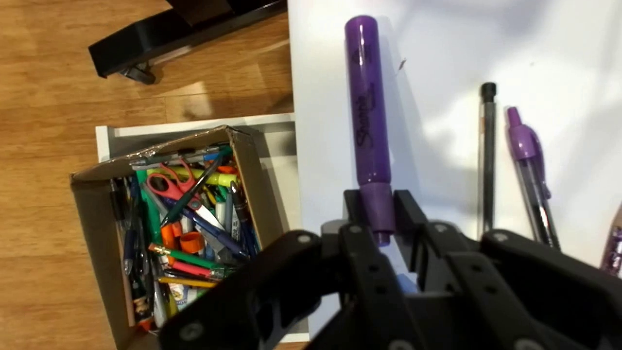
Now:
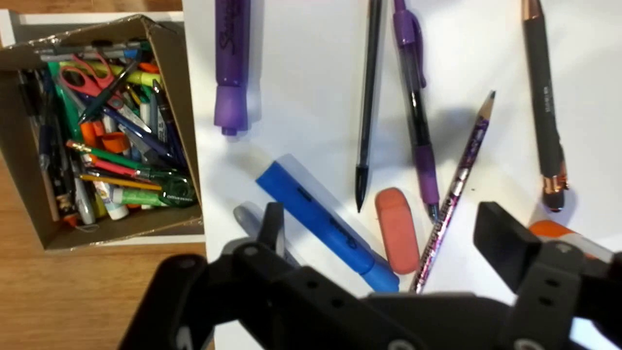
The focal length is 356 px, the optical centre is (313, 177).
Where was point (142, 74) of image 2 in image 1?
[219, 175]
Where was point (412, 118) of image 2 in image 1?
[538, 231]
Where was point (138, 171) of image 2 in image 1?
[212, 271]
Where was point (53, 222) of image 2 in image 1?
[129, 327]
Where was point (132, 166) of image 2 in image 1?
[206, 265]
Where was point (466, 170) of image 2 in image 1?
hidden
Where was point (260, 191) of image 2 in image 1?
hidden
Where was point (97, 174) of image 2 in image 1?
[173, 275]
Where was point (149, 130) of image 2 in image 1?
[224, 229]
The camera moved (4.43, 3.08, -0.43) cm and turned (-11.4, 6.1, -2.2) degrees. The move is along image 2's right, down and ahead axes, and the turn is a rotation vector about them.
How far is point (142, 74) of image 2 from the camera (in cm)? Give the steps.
Match in image 1: (219, 175)
Lens distortion: small
Without the rotation = (219, 175) rotated by (11.4, -6.1, 2.2) degrees = (176, 97)
Parallax in x = 176 − 142 = 34 px
Pixels from centre = 176 − 313 = -137 px
Depth = (focal length × move right − pixels from centre × move ahead) / parallax = (356 × 4.43 − (-137) × (-0.43)) / 34 = (1577.08 − 58.91) / 34 = 1518.17 / 34 = 44.7 cm
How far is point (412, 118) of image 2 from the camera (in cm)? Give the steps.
Match in image 1: (538, 231)
Lens distortion: small
Without the rotation = (538, 231) rotated by (11.4, -6.1, 2.2) degrees = (485, 166)
Parallax in x = 485 − 412 = 73 px
Pixels from centre = 485 − 313 = 172 px
Depth = (focal length × move right − pixels from centre × move ahead) / parallax = (356 × 4.43 − 172 × (-0.43)) / 73 = (1577.08 − (-73.96)) / 73 = 1651.04 / 73 = 22.6 cm
